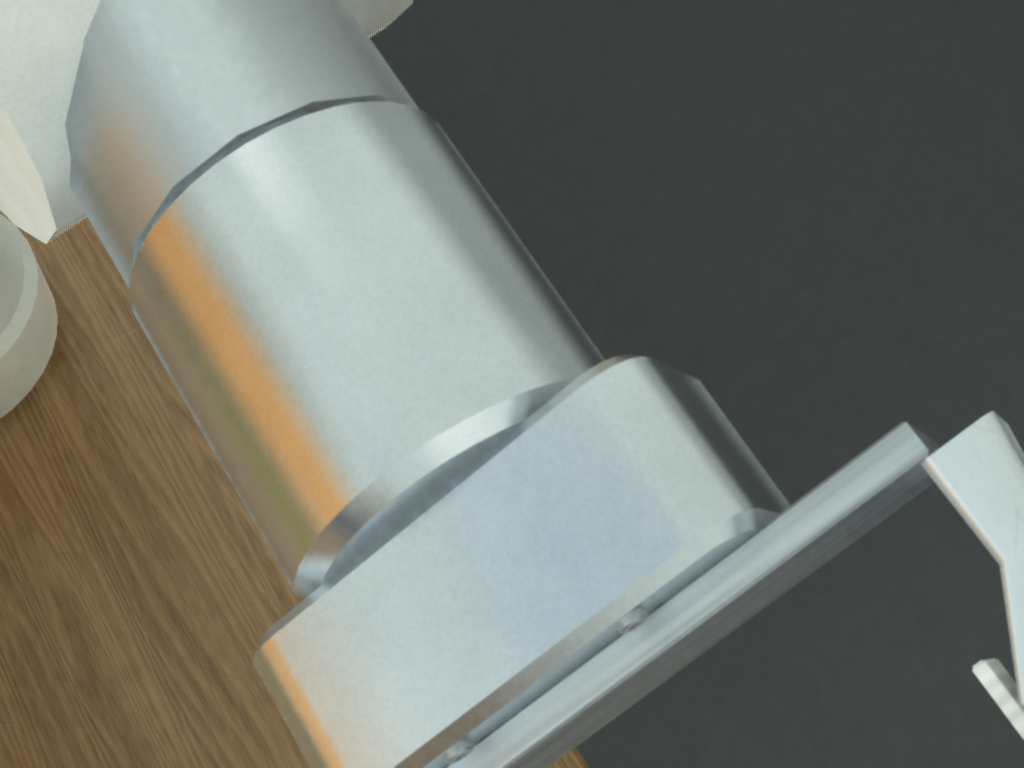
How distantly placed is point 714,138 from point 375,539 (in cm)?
135.9

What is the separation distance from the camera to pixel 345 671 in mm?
243

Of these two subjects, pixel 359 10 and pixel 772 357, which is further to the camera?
pixel 772 357

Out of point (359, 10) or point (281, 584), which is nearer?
point (359, 10)

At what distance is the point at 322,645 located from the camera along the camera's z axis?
0.804 ft

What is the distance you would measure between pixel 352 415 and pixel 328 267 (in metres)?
0.024

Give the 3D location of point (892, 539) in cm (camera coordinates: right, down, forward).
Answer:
(31.2, 12.7, 130.3)

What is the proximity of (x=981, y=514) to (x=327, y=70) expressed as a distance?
5.04 inches

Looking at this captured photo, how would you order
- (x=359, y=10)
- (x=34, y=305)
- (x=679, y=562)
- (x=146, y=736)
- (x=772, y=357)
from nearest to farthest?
(x=679, y=562) → (x=359, y=10) → (x=146, y=736) → (x=34, y=305) → (x=772, y=357)

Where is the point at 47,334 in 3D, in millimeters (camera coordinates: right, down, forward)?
(-180, -19, 615)

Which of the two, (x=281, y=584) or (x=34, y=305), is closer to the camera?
(x=281, y=584)

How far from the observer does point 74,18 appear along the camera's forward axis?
0.269 metres

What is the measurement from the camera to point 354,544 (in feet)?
0.795

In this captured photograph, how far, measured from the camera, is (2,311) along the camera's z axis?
593mm

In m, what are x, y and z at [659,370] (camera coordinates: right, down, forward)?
(0.022, -0.002, 0.239)

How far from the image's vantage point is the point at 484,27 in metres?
1.661

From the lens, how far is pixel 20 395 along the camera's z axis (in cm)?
60.6

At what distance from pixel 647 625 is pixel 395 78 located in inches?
4.32

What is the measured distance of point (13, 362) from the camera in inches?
23.37

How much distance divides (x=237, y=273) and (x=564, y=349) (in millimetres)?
53

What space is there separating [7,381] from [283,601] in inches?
5.44

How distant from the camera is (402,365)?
0.238 metres

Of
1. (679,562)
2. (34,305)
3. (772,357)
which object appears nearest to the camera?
(679,562)
